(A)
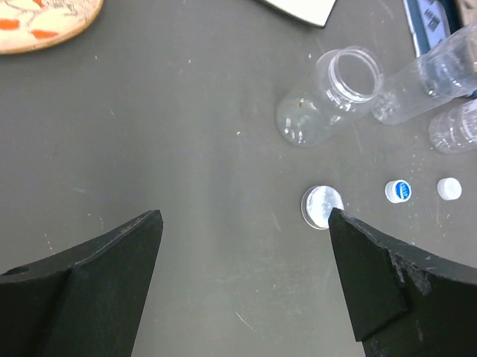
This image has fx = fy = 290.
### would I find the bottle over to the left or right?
right

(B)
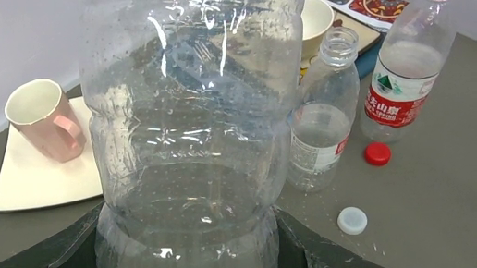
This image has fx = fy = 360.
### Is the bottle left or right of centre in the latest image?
right

